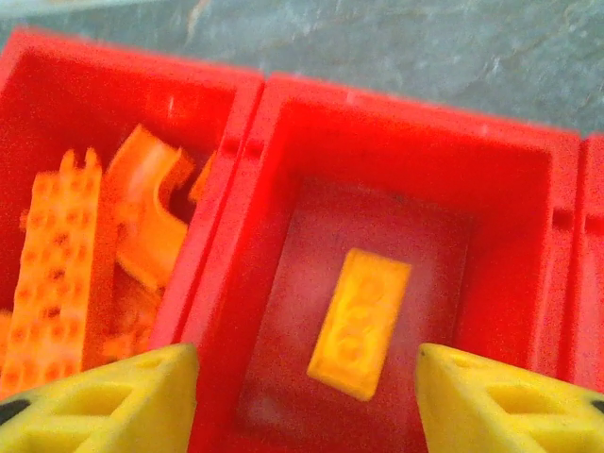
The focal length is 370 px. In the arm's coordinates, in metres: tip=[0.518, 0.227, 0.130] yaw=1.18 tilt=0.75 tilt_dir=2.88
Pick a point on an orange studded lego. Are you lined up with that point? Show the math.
Orange studded lego: at (63, 310)
Spot straight below the gripper: (326, 350)
Offset right in the picture ≈ -0.107 m
Offset up in the picture ≈ 0.016 m
Picture right, in the arm's axes = (cos(yaw), sin(yaw)) = (cos(1.18), sin(1.18)) = (0.381, 0.925)
Picture up, in the arm's axes = (-sin(yaw), cos(yaw)) = (-0.925, 0.381)
Move = offset right × picture right + offset up × picture up = -0.107 × (0.381, 0.925) + 0.016 × (-0.925, 0.381) = (-0.056, -0.093) m
Target = tip + move = (0.518, 0.227) + (-0.056, -0.093) = (0.462, 0.134) m
Distance to move = √((-0.056)² + (-0.093)²) = 0.109 m
Lined up (within 0.02 m)? 0.109 ≥ 0.02, so no
